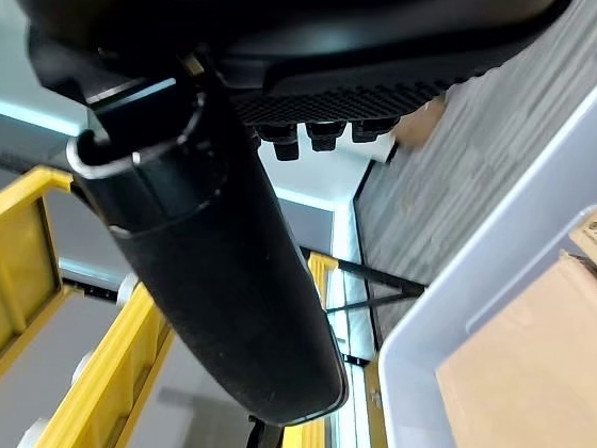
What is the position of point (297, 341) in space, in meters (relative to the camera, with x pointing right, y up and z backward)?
(0.000, -0.028, -0.076)

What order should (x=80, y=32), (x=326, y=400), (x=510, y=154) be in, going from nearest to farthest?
(x=80, y=32), (x=326, y=400), (x=510, y=154)

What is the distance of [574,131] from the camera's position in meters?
0.29

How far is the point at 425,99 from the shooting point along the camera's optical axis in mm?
67

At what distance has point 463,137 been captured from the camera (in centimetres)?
146.3

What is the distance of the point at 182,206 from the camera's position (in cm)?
5.4

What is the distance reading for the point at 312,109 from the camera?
0.227 ft

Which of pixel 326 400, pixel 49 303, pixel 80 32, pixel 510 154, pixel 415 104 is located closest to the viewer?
pixel 80 32

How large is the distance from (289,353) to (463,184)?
1.47 meters

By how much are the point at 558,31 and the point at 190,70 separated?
4.853ft

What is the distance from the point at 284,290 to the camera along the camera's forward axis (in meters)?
0.07

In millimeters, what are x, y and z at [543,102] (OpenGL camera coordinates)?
(789, 389, -1073)

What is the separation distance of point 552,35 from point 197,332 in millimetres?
1505

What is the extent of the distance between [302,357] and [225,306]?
2.7 cm

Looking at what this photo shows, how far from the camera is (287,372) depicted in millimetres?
80

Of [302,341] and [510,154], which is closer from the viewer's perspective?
[302,341]

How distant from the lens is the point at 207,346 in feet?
0.23

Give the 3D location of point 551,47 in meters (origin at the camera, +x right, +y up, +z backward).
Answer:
(0.835, 0.580, -1.101)

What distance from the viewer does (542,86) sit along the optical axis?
109.8 cm

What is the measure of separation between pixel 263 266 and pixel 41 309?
0.87 meters

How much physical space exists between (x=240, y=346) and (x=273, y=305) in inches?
0.49

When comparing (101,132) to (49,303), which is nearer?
(101,132)

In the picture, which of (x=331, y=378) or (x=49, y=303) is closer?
(x=331, y=378)
